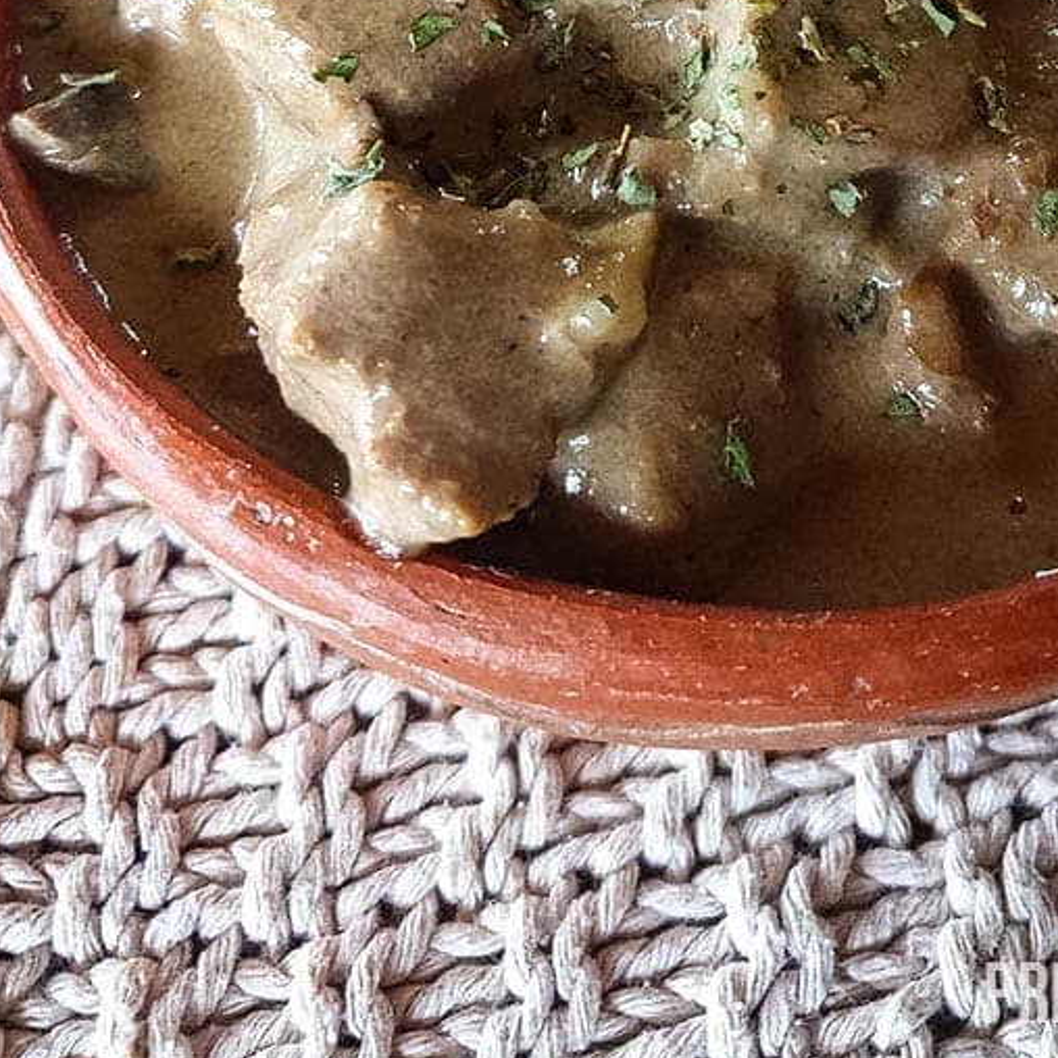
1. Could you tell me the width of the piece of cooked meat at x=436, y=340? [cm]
3.0
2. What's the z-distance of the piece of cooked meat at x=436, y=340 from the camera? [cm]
23.3
